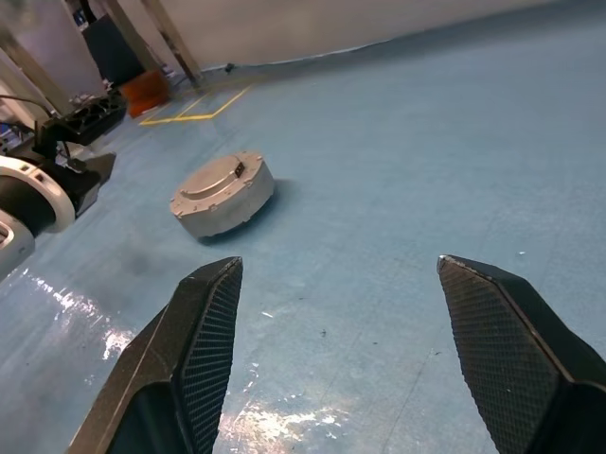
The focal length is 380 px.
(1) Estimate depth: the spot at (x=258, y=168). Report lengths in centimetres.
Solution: 33.9 cm
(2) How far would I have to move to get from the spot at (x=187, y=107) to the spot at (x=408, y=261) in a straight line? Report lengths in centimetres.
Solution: 73.9 cm
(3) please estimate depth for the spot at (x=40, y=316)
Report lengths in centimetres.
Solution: 40.8 cm
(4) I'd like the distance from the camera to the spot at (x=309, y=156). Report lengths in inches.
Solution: 16.2 in
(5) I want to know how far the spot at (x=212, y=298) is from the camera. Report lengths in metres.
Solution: 0.077 m
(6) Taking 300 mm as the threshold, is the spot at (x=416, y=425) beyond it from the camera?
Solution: no
